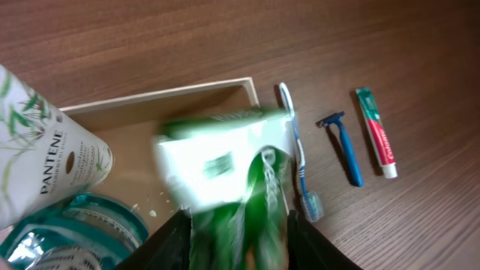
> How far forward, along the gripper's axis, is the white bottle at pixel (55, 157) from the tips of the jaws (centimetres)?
About 3.5 centimetres, forward only.
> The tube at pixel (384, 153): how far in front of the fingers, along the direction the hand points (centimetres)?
Something like 24.4 centimetres.
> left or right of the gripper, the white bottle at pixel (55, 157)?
My answer: left.
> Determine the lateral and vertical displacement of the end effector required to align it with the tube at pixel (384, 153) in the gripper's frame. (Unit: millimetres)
Move the gripper 216 millimetres right and 111 millimetres down.
